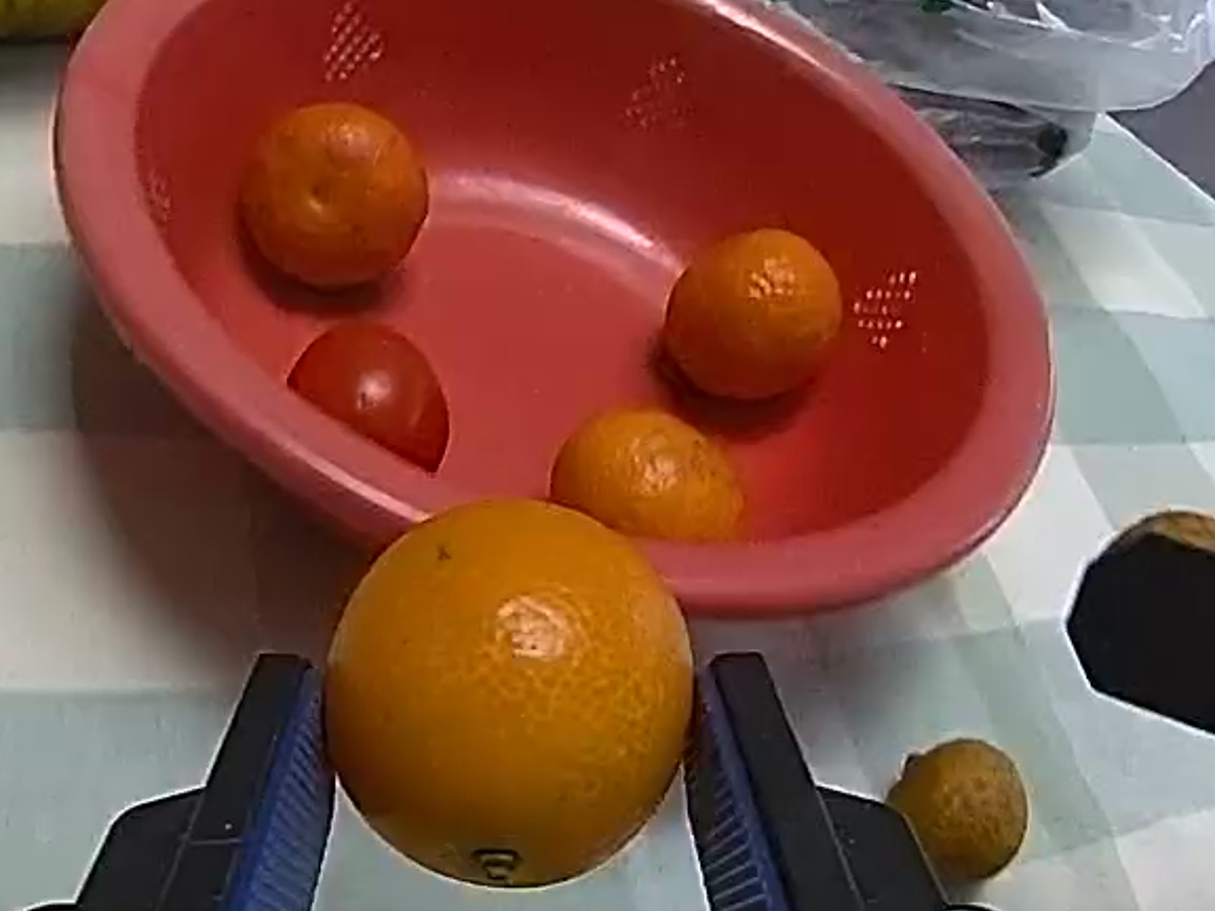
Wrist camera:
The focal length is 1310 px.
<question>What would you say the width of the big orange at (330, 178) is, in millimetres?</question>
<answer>38</answer>
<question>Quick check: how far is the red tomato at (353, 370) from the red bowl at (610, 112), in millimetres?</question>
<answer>125</answer>
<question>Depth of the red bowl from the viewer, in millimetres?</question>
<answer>321</answer>
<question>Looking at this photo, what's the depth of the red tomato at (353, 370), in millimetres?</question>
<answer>227</answer>
